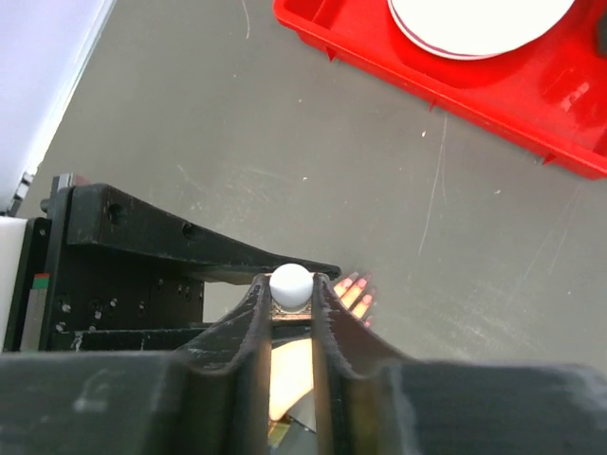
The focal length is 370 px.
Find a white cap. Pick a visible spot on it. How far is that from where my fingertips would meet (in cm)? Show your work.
Where the fingertips would meet: pixel (294, 281), depth: about 14.9 cm
White cap: pixel (291, 283), depth: about 12.8 cm
Forward = object depth - fingertip depth = 12.8 - 14.9 = -2.1 cm
Right of the fingertips: about 0.0 cm
Down from the fingertips: about -0.2 cm
Straight-line distance = sqrt(forward^2 + right^2 + down^2) = sqrt((-2.1)^2 + 0.0^2 + (-0.2)^2) = 2.1 cm
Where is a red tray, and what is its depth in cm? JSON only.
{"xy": [538, 95], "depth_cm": 44.0}
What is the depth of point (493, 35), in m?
0.416
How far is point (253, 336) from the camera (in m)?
0.086
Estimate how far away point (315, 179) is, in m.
0.494
